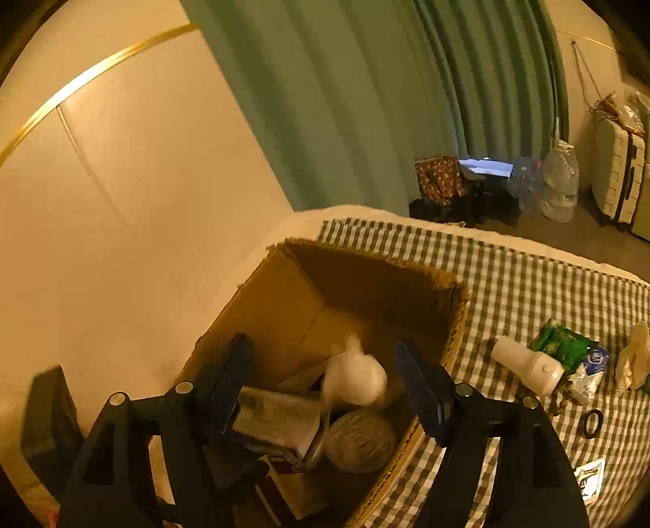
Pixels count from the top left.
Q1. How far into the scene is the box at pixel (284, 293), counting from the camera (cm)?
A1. 29.9 centimeters.

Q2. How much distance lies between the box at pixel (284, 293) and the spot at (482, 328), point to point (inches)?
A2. 10.0 inches.

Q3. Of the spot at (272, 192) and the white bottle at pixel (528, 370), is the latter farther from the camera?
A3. No.

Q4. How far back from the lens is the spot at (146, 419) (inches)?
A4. 2.2 inches.

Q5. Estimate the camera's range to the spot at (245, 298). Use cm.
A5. 25.9 centimeters.

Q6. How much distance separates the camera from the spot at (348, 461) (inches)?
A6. 6.9 inches.

